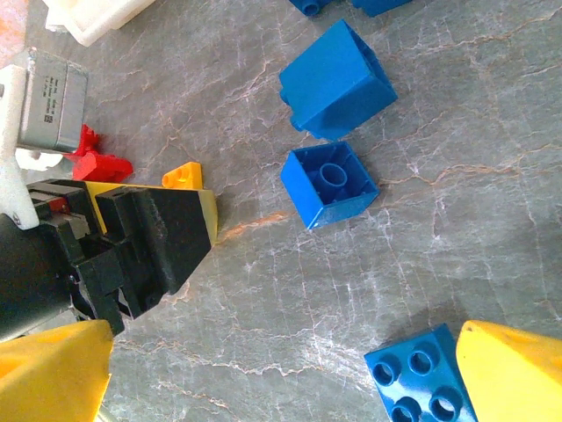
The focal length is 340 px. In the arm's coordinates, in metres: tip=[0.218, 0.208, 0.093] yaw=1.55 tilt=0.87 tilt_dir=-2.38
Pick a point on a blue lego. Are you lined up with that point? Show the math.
Blue lego: pixel (416, 374)
Going straight down, the gripper lands at: (397, 302)
Offset right in the picture ~ 0.013 m
Offset up in the picture ~ -0.023 m
Picture right, in the arm's axes = (cos(yaw), sin(yaw)) = (cos(1.55), sin(1.55)) = (0.021, 1.000)
Picture up, in the arm's axes = (-sin(yaw), cos(yaw)) = (-1.000, 0.021)
Move = offset right * picture right + offset up * picture up = 0.013 * (0.021, 1.000) + (-0.023) * (-1.000, 0.021) = (0.023, 0.013) m
New position = tip + move = (0.218, 0.208) + (0.023, 0.013) = (0.241, 0.221) m
Distance to move = sqrt(0.023**2 + 0.013**2) = 0.026 m
Lined up (within 0.02 m)? 0.026 >= 0.02, so no
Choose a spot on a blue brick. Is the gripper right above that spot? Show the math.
Blue brick: pixel (336, 83)
Going straight down, the gripper lands at: (397, 302)
Offset right in the picture ~ -0.010 m
Offset up in the picture ~ 0.093 m
Picture right, in the arm's axes = (cos(yaw), sin(yaw)) = (cos(1.55), sin(1.55)) = (0.021, 1.000)
Picture up, in the arm's axes = (-sin(yaw), cos(yaw)) = (-1.000, 0.021)
Move = offset right * picture right + offset up * picture up = -0.010 * (0.021, 1.000) + 0.093 * (-1.000, 0.021) = (-0.093, -0.008) m
New position = tip + move = (0.218, 0.208) + (-0.093, -0.008) = (0.125, 0.200) m
Distance to move = sqrt((-0.093)**2 + (-0.008)**2) = 0.093 m
Lined up (within 0.02 m)? 0.093 >= 0.02, so no
